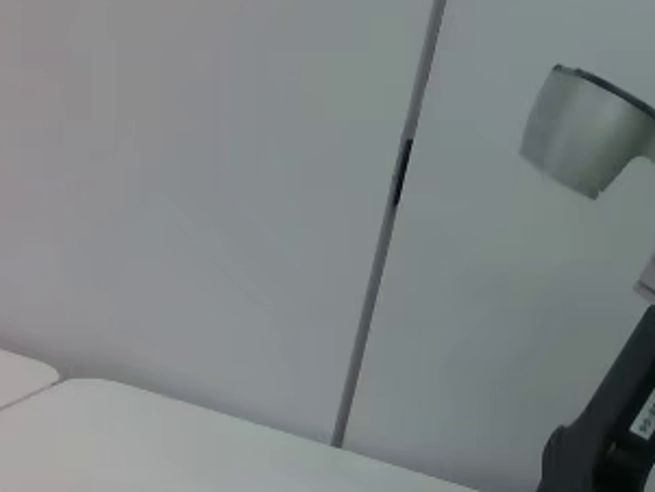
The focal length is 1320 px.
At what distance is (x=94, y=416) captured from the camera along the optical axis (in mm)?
789

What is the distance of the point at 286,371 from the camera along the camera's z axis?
828 mm

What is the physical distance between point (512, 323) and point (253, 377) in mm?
168

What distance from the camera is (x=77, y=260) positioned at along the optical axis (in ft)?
2.794

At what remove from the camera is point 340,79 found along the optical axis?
31.02 inches

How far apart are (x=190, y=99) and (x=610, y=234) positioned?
0.264 meters

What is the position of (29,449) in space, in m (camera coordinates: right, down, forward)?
(-0.159, 0.110, 0.723)

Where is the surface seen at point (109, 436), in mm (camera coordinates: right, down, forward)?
(-123, 109, 764)

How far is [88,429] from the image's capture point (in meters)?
0.768

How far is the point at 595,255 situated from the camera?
0.769 meters

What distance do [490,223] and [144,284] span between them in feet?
0.731

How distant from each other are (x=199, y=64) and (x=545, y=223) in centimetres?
22.8

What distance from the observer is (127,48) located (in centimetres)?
81.8

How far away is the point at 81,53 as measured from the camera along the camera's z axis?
826 mm

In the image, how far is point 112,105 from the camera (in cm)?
82.7

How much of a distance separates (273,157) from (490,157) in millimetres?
132

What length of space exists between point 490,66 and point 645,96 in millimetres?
90

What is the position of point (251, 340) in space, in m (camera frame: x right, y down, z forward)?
(-0.047, 0.059, 0.830)
